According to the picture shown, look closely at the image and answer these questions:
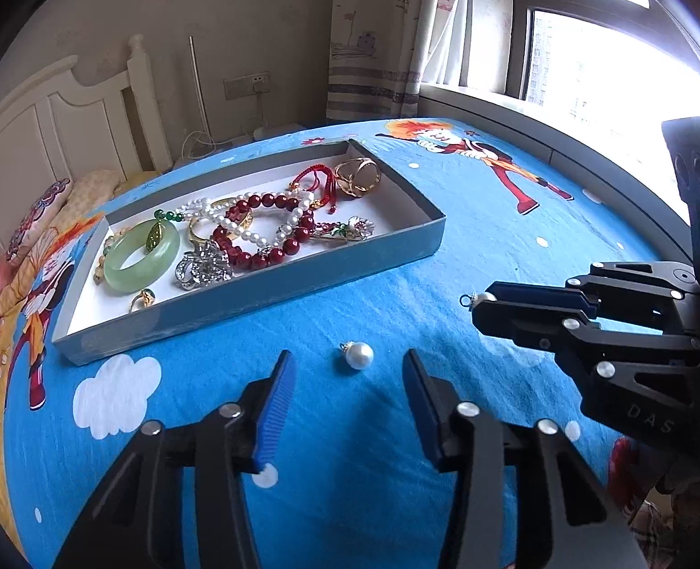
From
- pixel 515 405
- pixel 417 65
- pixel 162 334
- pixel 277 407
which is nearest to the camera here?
pixel 277 407

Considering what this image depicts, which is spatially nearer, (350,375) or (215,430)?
(215,430)

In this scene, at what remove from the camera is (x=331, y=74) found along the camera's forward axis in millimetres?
714

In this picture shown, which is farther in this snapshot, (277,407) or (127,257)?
(127,257)

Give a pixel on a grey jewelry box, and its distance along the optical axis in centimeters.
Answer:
(270, 290), 15.4 centimeters

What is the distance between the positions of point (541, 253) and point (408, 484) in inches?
8.06

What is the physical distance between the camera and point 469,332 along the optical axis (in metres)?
0.150

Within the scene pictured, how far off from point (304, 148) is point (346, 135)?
5.96 inches

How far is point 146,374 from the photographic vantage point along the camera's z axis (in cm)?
13.0

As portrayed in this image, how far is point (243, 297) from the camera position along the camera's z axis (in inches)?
5.89

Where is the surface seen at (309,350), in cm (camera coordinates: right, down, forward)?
(-2.2, 3.5, 14.5)

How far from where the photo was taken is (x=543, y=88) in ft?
1.977

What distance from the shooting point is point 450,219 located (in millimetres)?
225

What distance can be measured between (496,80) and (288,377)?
3.381 ft

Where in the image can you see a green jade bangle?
(141, 255)

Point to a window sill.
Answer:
(555, 122)

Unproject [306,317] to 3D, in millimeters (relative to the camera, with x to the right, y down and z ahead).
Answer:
(-25, 19, 160)

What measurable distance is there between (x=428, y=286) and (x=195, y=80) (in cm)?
101.2

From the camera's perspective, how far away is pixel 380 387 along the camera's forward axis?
131 mm

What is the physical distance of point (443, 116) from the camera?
55.3 cm
